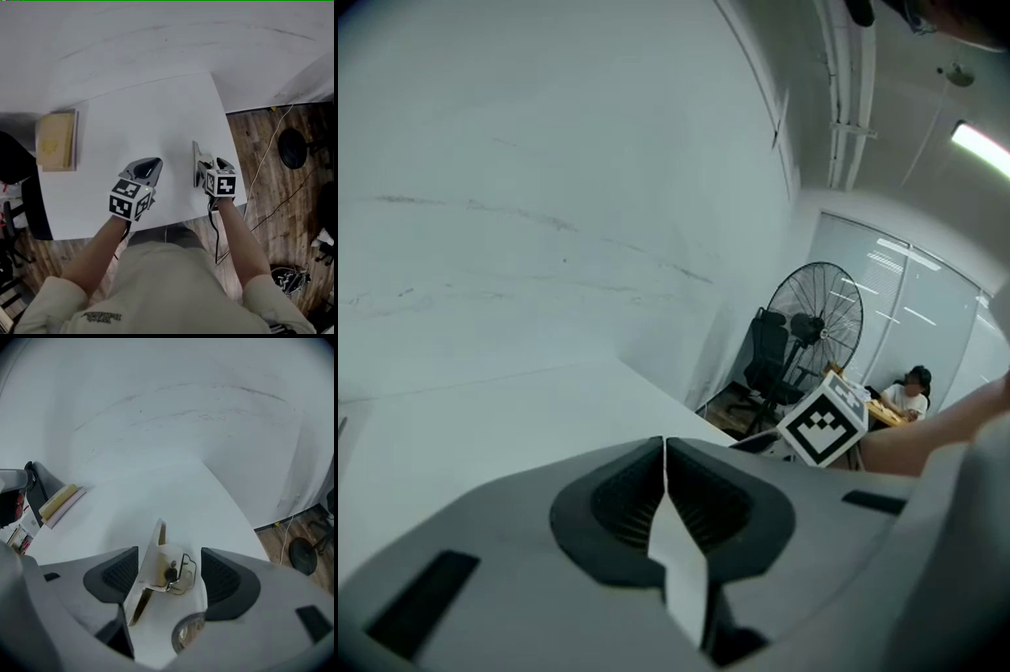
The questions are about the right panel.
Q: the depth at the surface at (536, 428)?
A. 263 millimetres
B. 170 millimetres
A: A
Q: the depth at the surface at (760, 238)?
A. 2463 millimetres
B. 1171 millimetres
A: B
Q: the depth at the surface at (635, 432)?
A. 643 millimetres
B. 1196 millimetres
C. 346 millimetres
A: C
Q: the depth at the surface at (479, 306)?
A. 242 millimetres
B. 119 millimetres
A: A
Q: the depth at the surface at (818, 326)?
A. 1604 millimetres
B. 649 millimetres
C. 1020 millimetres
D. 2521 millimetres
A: C
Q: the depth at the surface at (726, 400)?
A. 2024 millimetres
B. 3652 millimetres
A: A
